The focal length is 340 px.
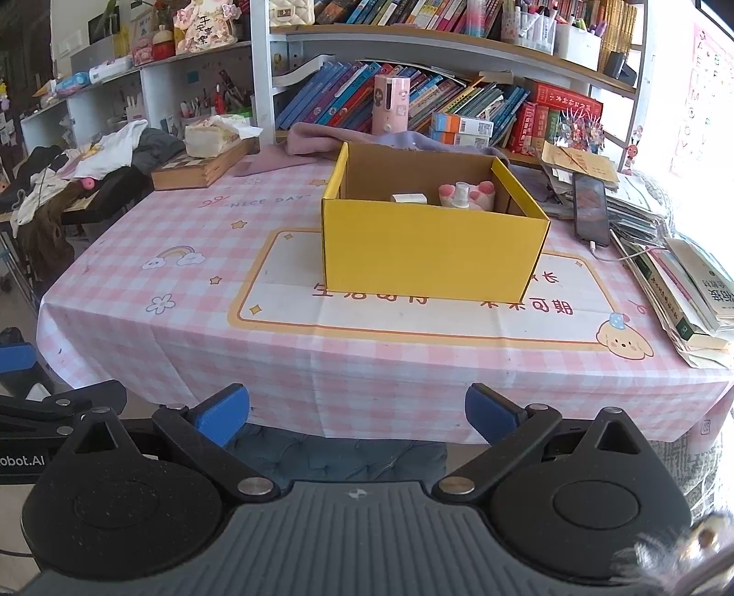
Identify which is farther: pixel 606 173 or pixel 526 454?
pixel 606 173

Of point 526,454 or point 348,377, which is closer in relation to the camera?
point 526,454

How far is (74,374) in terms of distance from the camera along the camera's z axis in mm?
478

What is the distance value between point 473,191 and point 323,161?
16.15 inches

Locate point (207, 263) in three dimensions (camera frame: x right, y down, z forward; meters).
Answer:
(-0.206, -0.058, 0.446)

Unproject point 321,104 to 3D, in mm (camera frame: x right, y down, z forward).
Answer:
(-87, -524, 782)

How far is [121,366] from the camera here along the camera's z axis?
0.44 meters

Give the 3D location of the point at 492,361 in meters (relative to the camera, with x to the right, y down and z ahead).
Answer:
(0.142, 0.058, 0.334)

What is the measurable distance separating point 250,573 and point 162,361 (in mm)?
443

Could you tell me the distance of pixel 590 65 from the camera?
51.5 cm

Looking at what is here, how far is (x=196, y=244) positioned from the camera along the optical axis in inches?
19.05

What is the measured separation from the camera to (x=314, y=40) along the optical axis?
80.7 centimetres

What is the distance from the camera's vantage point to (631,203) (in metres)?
0.52

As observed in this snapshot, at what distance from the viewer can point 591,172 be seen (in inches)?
22.10

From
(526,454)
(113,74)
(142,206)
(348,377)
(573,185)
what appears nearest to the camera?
(526,454)

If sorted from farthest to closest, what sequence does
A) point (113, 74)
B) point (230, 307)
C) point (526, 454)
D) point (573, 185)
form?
point (113, 74) → point (573, 185) → point (230, 307) → point (526, 454)

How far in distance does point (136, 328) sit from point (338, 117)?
712mm

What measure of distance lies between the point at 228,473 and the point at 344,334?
0.990 ft

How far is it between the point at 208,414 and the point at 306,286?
1.063ft

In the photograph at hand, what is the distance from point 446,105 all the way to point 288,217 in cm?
52.3

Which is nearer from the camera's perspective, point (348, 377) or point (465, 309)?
point (348, 377)

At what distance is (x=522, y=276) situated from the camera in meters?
0.37

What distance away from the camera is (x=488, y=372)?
32.9cm
